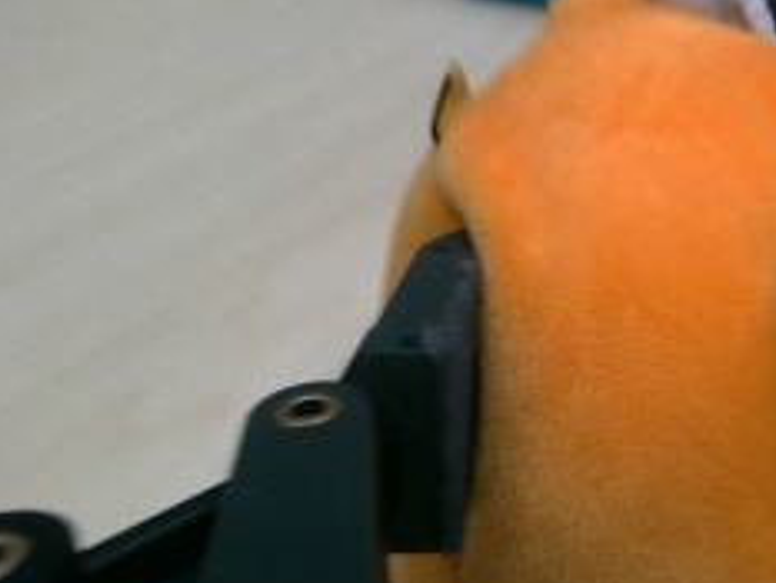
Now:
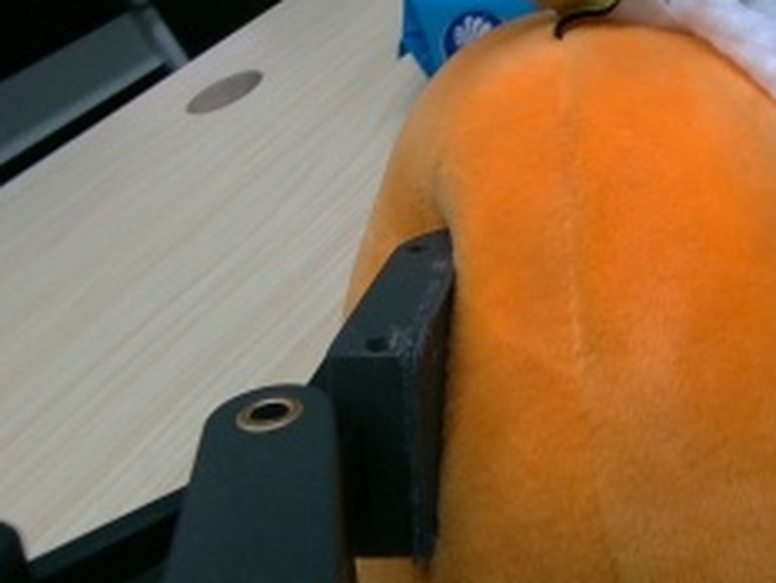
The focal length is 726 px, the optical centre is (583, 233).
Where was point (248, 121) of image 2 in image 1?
out of view
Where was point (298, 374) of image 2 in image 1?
[273, 217]
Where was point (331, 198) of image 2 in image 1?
[323, 48]
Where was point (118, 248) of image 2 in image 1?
[60, 29]
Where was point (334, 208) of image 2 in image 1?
[326, 59]
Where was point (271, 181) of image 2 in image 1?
[254, 11]
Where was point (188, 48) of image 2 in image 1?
out of view
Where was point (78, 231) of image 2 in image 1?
out of view
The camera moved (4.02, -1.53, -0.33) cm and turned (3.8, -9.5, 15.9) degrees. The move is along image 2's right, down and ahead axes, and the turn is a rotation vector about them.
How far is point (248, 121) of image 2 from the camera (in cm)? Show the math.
Same point in image 1: out of view, so can't triangulate
Estimated depth ≈ 40.4 cm
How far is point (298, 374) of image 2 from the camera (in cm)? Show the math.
Same point in image 1: (273, 217)
Lens distortion: small
Without the rotation = (273, 217) rotated by (-3.8, 9.5, -15.9) degrees = (418, 330)
Shift in x = 418 - 298 = 120 px
Pixels from centre = 418 - 583 = -165 px
Depth = (focal length · move right - pixels from centre · move ahead) / shift = (726 · 4.02 - (-165) · (-0.33)) / 120 = (2918.52 - 54.45) / 120 = 2864.07 / 120 = 23.9 cm
